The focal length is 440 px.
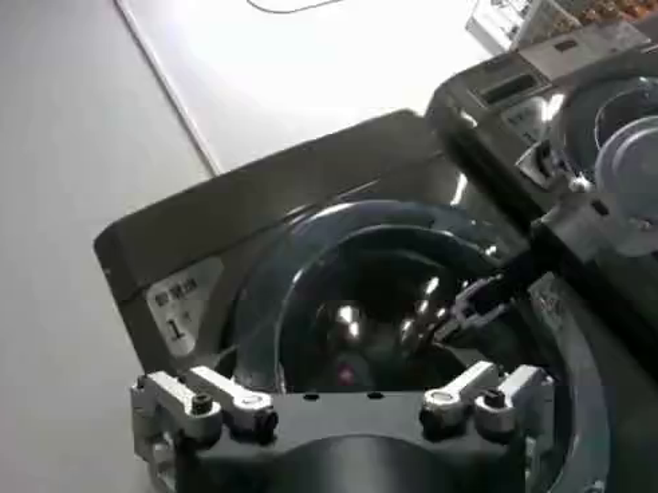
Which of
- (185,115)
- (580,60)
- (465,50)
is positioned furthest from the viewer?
(465,50)

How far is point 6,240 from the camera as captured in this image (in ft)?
4.868

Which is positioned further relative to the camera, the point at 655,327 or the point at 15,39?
the point at 15,39

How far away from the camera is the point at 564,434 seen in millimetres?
584

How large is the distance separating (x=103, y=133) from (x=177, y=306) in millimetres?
1461

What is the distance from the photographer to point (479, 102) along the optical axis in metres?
0.936

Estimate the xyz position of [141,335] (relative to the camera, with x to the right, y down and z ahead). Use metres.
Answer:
(-0.274, 0.130, 0.633)

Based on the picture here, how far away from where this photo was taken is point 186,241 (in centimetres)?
68.7

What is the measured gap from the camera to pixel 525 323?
668 mm

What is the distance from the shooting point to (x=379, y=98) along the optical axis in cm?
215.4

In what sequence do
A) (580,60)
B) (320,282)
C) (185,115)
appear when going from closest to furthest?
(320,282), (580,60), (185,115)

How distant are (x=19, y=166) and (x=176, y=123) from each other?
616mm

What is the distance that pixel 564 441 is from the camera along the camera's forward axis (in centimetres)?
58.1

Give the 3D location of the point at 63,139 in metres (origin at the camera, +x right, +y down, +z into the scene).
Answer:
(-1.069, -0.429, 1.746)

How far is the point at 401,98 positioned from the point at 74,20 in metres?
1.644

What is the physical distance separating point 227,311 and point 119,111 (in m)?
1.582

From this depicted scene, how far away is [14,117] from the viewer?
5.803 feet

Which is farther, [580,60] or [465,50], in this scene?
[465,50]

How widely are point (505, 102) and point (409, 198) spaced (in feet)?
1.148

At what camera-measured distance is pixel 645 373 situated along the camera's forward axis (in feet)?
2.388

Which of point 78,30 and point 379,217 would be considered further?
point 78,30

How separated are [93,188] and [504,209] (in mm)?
1468

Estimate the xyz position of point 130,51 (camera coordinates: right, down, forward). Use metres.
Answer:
(-0.943, -0.925, 2.074)
